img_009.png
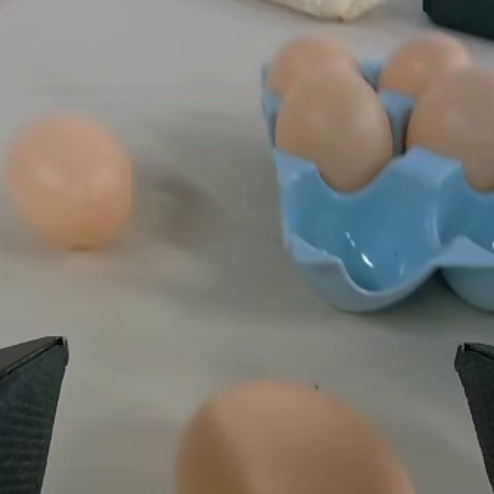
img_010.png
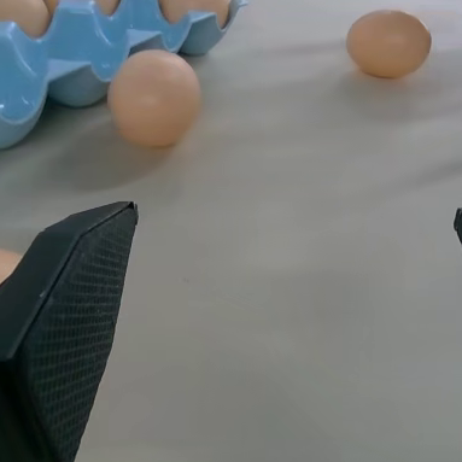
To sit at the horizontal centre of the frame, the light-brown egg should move right.
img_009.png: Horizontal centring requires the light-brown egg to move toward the left.
